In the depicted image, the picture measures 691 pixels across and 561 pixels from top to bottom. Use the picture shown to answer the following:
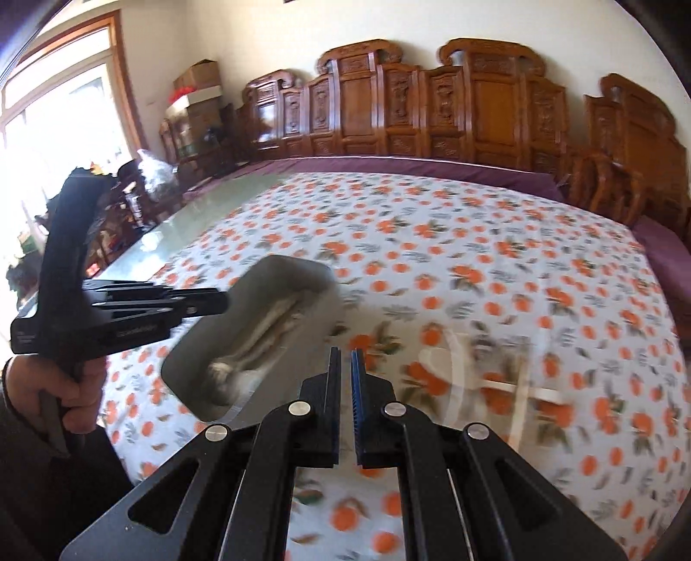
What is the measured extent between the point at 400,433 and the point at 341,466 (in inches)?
5.98

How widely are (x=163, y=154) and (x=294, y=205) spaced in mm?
1956

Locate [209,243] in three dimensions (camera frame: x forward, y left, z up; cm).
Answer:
(52.7, 29.6, 10.5)

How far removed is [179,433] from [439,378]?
0.275m

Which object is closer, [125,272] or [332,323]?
[332,323]

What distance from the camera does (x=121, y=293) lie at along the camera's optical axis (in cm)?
15.4

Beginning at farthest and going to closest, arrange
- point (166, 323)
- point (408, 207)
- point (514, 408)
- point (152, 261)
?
point (152, 261), point (408, 207), point (514, 408), point (166, 323)

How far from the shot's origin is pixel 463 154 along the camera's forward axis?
102.3cm

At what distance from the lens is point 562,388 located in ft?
0.603

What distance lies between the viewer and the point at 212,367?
0.908 feet

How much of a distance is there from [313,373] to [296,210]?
1.339 feet

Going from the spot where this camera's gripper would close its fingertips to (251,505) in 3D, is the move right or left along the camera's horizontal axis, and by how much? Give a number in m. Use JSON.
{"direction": "left", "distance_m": 0.021}

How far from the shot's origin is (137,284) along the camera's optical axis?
0.180 m

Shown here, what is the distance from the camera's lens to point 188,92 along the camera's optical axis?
52.10 inches

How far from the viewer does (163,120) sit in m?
1.358

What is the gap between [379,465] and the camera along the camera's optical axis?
0.067 meters

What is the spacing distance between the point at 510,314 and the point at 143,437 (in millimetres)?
453

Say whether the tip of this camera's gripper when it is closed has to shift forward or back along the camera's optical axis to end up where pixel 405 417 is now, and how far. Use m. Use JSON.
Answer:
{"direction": "back", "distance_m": 0.054}

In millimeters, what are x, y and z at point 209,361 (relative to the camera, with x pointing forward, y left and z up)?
(281, 161, -84)

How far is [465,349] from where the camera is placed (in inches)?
9.45

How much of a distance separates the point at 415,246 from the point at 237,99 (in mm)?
2028

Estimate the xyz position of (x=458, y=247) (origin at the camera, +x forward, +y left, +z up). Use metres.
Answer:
(0.372, -0.171, 0.066)

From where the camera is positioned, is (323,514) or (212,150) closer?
(323,514)

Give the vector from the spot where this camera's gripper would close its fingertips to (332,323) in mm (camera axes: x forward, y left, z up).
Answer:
(158, 13, 1)

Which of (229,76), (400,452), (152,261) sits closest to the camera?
(400,452)

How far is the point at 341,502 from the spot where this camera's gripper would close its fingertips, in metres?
0.132
